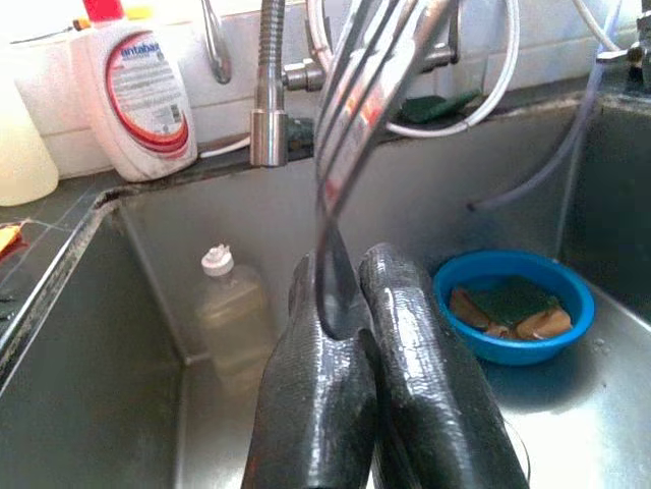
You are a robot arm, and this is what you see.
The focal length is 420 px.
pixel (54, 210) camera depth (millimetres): 351
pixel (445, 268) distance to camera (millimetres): 495
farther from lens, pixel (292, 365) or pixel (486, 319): pixel (486, 319)
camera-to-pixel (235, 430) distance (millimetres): 401
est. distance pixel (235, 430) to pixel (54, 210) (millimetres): 265
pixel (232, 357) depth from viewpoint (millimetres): 413
